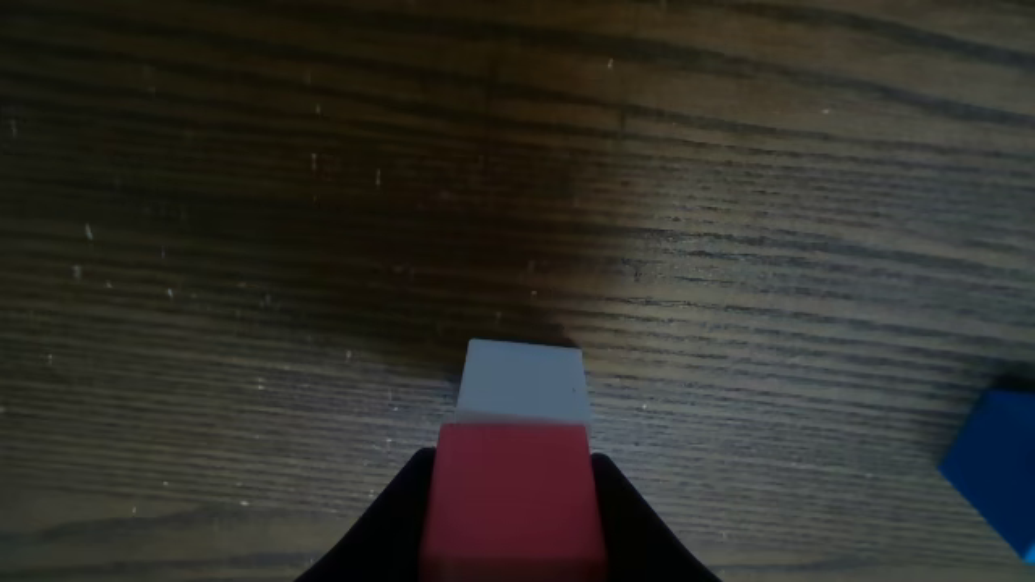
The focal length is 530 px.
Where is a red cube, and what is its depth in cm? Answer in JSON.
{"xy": [511, 522], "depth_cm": 7.4}
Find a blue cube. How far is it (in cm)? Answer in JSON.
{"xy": [987, 468], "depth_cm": 11.9}
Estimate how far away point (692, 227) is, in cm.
10.8
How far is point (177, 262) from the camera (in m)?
0.115
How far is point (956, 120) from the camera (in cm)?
9.8
